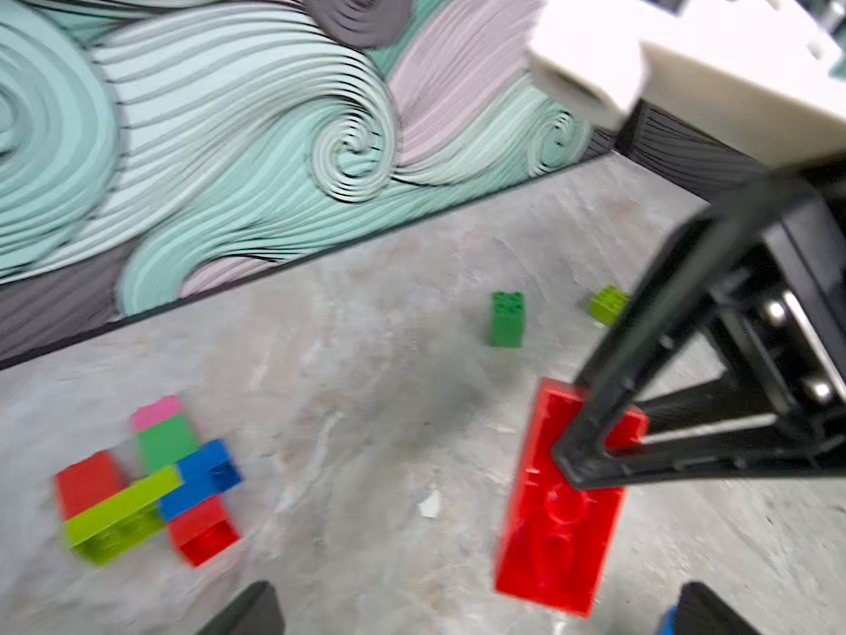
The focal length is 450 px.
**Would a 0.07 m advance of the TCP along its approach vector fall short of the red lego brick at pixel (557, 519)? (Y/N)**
N

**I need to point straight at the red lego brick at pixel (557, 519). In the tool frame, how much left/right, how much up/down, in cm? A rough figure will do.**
3 cm right, 3 cm down

